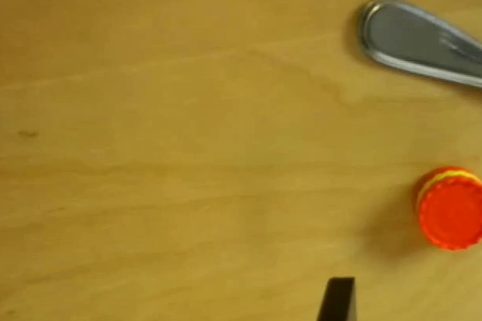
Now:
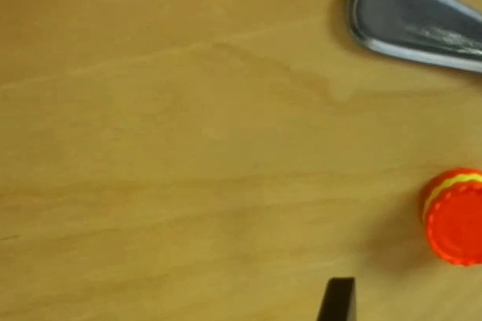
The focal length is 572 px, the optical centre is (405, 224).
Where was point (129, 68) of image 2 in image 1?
[174, 68]
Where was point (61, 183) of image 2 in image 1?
[107, 163]
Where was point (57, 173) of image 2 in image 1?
[105, 154]
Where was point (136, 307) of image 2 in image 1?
[160, 278]
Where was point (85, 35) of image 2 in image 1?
[141, 38]
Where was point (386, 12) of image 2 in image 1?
[391, 31]
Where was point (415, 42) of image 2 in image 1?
[415, 56]
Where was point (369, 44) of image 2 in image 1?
[376, 56]
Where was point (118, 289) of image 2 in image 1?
[147, 261]
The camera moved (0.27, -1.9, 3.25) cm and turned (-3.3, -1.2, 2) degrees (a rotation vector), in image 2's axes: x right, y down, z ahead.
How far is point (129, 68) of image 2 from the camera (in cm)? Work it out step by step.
Match in image 1: (174, 68)
Lens distortion: small
Without the rotation = (174, 68) rotated by (3.3, 1.2, -2) degrees = (178, 42)
Shift in x = 178 − 129 = 49 px
Pixels from centre = 178 − 405 = -227 px
Depth = (focal length × move right − pixels from centre × move ahead) / shift = (572 × 0.27 − (-227) × 3.25) / 49 = (154.44 − (-737.75)) / 49 = 892.19 / 49 = 18.2 cm
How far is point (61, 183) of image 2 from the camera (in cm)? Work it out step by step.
Match in image 1: (107, 163)
Lens distortion: small
Without the rotation = (107, 163) rotated by (3.3, 1.2, -2) degrees = (117, 141)
Shift in x = 117 − 61 = 56 px
Pixels from centre = 117 − 405 = -288 px
Depth = (focal length × move right − pixels from centre × move ahead) / shift = (572 × 0.27 − (-288) × 3.25) / 56 = (154.44 − (-936)) / 56 = 1090.44 / 56 = 19.5 cm
